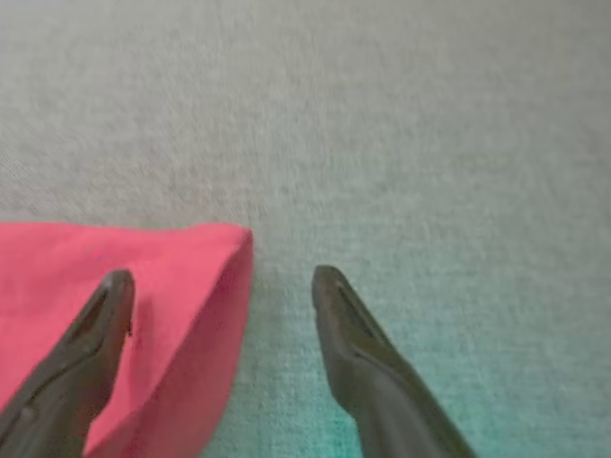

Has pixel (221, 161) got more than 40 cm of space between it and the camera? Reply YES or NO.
NO
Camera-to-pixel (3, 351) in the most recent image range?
10.3 cm
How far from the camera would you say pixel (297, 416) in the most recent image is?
10.9 cm
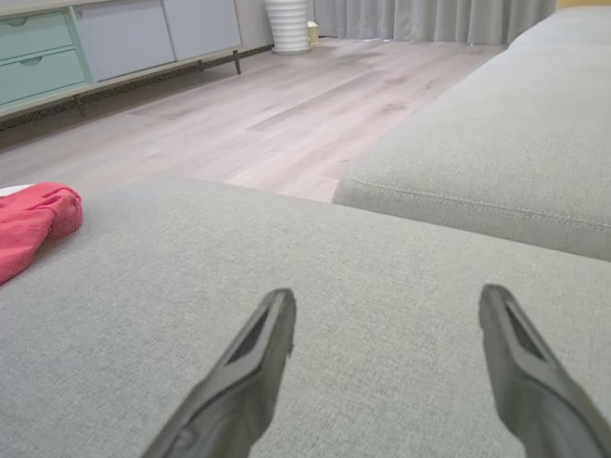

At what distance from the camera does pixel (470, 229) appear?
55.6 cm
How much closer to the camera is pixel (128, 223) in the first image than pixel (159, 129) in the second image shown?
205.3 cm
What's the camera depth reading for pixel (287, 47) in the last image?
361.4 cm
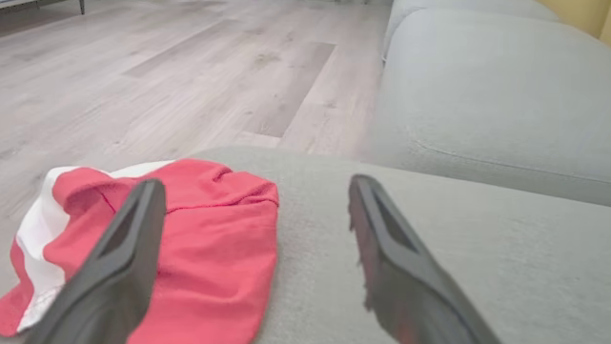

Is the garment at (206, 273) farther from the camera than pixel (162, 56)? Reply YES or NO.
NO
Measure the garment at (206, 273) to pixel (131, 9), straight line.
299.2 cm
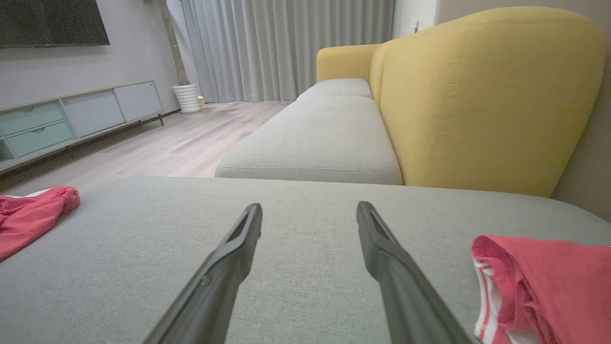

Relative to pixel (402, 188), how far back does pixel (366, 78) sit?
215.5 cm
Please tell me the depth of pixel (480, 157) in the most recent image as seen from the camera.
49.6 cm
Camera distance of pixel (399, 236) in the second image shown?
43.0 cm
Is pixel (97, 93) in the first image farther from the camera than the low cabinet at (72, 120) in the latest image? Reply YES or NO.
NO
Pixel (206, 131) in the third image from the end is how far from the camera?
209.4 cm
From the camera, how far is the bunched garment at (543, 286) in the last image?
18.5 cm
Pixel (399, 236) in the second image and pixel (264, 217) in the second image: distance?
15.0 cm
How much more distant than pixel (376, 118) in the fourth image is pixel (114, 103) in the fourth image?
114.6 cm
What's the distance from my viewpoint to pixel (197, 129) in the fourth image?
250.7 cm
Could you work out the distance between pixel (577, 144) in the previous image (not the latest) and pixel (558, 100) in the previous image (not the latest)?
13.4 cm
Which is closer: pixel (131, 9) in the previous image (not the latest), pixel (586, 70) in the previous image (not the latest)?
Pixel (586, 70) in the previous image (not the latest)
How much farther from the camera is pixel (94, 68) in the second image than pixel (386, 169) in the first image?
217.5 cm
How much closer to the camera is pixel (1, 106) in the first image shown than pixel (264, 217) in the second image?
34.3 cm
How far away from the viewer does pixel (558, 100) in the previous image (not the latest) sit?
76.1 cm
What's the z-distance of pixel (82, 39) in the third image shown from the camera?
216.5 cm
